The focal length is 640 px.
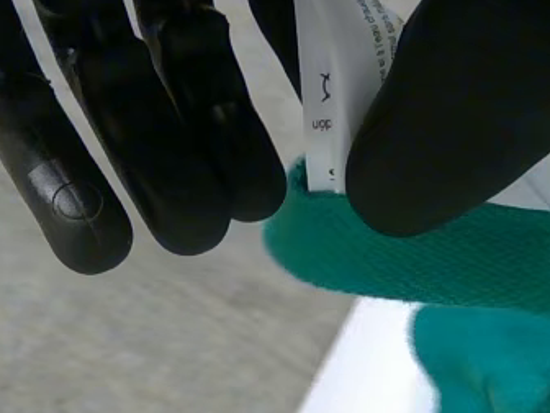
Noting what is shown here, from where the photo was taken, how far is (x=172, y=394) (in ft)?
2.057

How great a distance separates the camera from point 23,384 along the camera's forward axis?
590 mm

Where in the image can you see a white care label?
[334, 59]

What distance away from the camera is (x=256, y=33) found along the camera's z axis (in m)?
0.765

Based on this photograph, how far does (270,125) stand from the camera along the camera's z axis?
0.739 meters

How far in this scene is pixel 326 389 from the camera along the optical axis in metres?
0.622

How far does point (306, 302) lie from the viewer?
27.34 inches

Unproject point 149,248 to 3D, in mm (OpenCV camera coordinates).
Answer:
(-130, 44, 661)

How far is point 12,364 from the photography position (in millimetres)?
592

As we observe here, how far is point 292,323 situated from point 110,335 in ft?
0.625

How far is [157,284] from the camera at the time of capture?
653 mm

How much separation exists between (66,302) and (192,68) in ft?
1.739

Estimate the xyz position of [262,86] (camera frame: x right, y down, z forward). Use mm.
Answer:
(-15, -136, 749)

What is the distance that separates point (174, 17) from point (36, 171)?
4.8 centimetres
